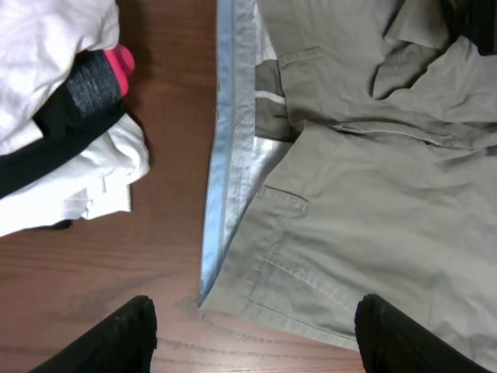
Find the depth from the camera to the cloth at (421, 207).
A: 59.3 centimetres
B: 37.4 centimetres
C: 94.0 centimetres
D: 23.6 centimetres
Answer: B
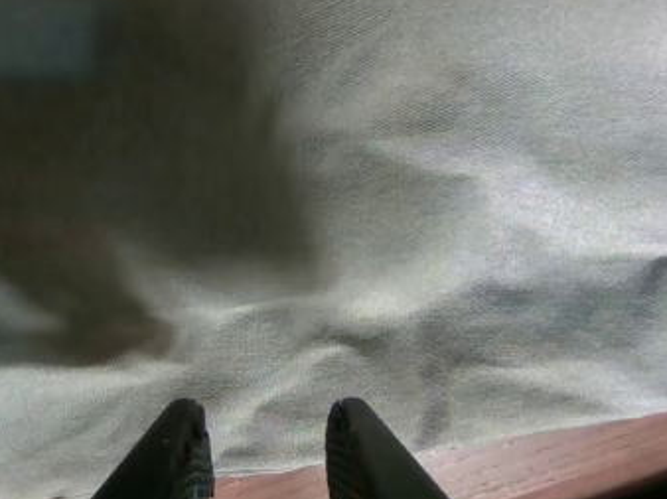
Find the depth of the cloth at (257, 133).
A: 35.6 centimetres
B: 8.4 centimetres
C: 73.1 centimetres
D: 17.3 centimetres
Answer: B
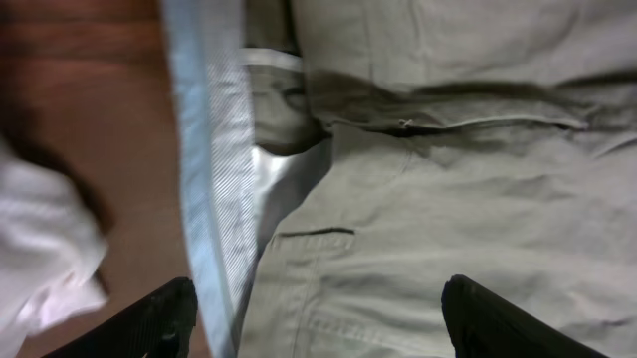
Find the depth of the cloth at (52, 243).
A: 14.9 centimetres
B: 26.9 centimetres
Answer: A
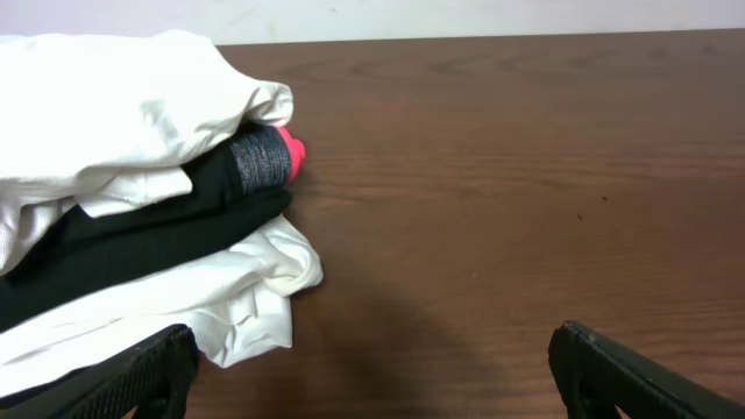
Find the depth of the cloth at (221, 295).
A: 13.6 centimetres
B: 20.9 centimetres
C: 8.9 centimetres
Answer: B
